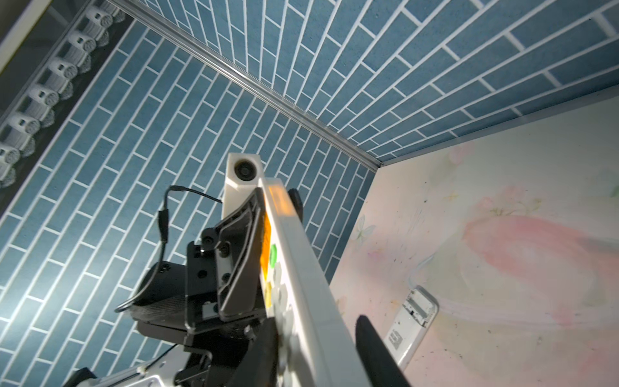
distance the white battery cover located at (x=410, y=323) and point (x=333, y=280)

About 340 millimetres.

Estimate the camera's range to point (x=195, y=366).

236 millimetres.

please estimate depth for the white battery cover located at (x=410, y=323)

Somewhere near 354 millimetres.

Next, the distance between point (x=175, y=104) and point (x=123, y=350).

656 millimetres

